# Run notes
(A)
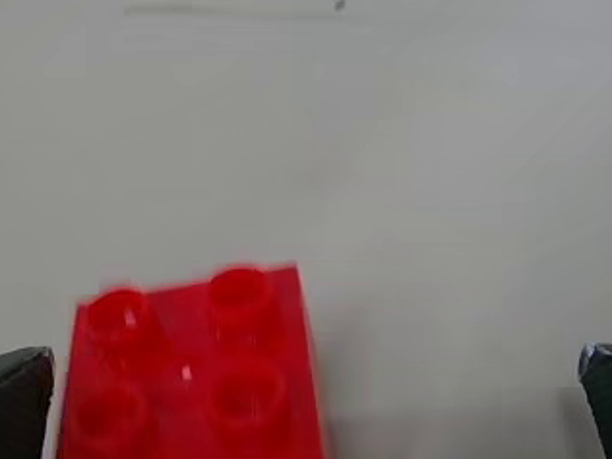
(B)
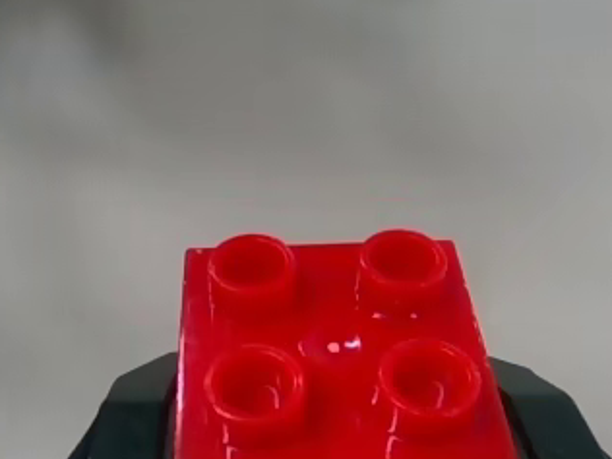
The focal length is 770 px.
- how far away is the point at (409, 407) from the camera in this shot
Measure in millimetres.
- roughly 67 mm
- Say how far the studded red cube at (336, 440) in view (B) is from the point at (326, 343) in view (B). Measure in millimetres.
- roughly 11 mm
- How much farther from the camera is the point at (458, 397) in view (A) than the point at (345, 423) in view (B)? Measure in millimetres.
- 48 mm
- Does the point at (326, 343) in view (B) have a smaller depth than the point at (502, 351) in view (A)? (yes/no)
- yes
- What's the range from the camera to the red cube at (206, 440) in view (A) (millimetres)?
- roughly 83 mm
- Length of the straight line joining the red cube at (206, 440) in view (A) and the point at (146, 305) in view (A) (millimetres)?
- roughly 20 mm
